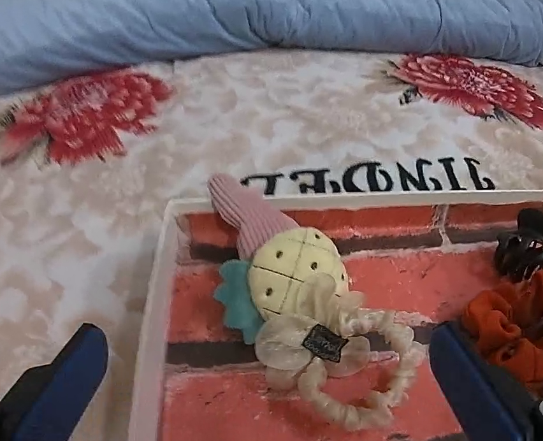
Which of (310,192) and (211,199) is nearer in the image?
(211,199)

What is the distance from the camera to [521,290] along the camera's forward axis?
21.2 centimetres

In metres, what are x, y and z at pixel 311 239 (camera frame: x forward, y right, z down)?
(0.227, 0.023, 0.011)

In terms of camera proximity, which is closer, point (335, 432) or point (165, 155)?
point (335, 432)

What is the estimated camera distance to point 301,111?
0.45m

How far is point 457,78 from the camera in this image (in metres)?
0.54

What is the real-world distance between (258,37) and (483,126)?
0.37 m

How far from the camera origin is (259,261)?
22.3 cm

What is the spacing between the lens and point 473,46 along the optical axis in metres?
0.60

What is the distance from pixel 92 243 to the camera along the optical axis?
29.2 centimetres

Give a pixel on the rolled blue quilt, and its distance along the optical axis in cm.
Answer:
(266, 8), 55.7 cm

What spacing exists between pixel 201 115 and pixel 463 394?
42.0 centimetres

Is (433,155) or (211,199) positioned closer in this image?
(211,199)

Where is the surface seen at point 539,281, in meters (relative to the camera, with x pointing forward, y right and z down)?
(0.206, 0.170, 0.039)

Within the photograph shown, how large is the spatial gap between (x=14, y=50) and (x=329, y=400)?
2.237 ft

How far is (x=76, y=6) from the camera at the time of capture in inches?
21.27

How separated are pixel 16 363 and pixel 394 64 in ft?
2.06

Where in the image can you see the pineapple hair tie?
[298,276]

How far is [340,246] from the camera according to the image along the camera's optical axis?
28.9 cm
